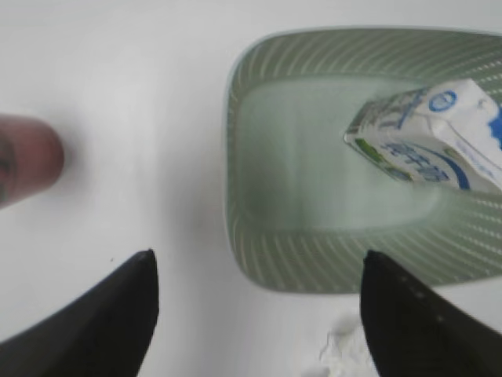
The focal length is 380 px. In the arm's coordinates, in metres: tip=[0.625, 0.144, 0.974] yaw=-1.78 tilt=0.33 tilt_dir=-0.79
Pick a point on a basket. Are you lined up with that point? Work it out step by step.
Basket: at (259, 271)
Going straight down, the gripper lands at: (208, 191)
Error right in the picture ≈ 0.031 m
Error up in the picture ≈ -0.049 m
Picture right, in the arm's axes = (cos(yaw), sin(yaw)) = (cos(-1.78), sin(-1.78)) = (-0.208, -0.978)
Picture up, in the arm's axes = (-sin(yaw), cos(yaw)) = (0.978, -0.208)
Move = error right * picture right + error up * picture up = 0.031 * (-0.208, -0.978) + (-0.049) * (0.978, -0.208) = (-0.054, -0.020) m
Goal = tip + move = (0.625, 0.144) + (-0.054, -0.020) = (0.571, 0.124) m
Distance to move = sqrt((-0.054)^2 + (-0.020)^2) = 0.058 m
Lined up (within 0.02 m)? 0.058 >= 0.02, so no
